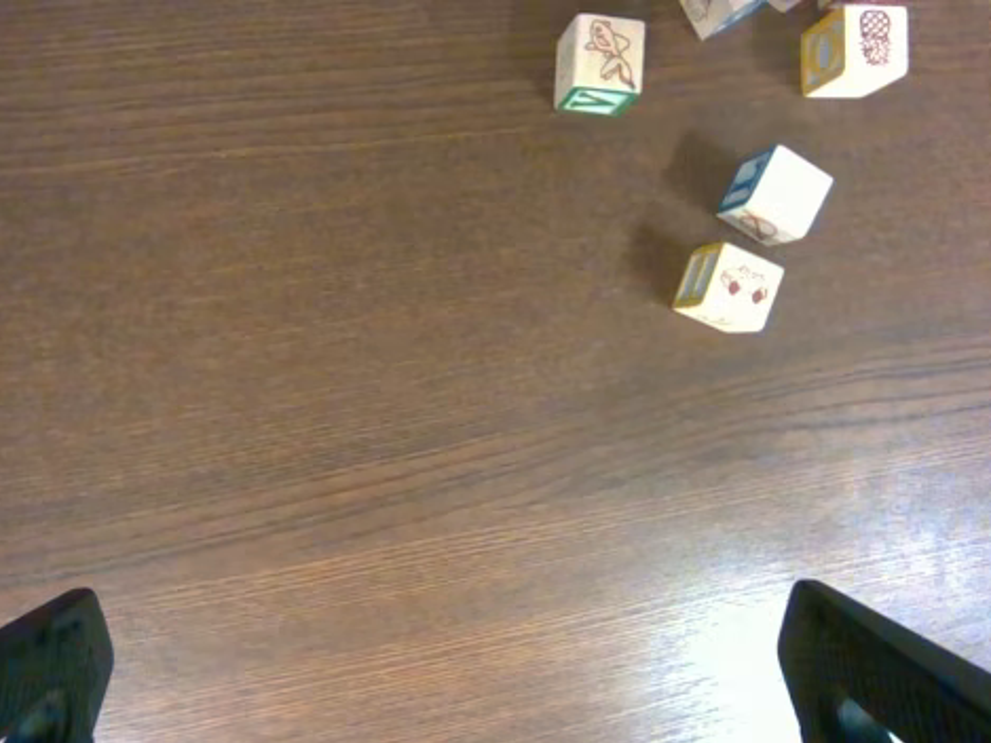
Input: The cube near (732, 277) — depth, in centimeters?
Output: 29.5
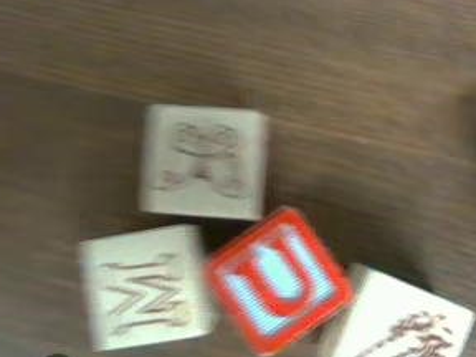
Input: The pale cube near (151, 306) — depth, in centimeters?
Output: 14.6
